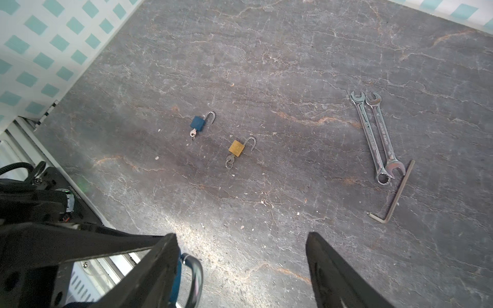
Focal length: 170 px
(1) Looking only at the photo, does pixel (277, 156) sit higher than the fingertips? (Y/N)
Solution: Y
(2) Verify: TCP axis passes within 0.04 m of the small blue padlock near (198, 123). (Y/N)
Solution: N
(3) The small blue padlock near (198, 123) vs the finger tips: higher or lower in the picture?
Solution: higher
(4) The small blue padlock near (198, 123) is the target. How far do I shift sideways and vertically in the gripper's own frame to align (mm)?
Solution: 89 mm to the left, then 35 mm down
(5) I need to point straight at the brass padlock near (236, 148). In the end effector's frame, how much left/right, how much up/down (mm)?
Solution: 7 mm to the left, then 66 mm down
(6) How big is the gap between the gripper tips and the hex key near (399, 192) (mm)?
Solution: approximately 319 mm
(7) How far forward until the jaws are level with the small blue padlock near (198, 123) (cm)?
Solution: approximately 29 cm
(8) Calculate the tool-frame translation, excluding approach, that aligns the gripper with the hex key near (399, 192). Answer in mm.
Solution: 260 mm to the right, then 101 mm down
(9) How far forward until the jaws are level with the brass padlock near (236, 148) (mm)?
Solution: approximately 241 mm
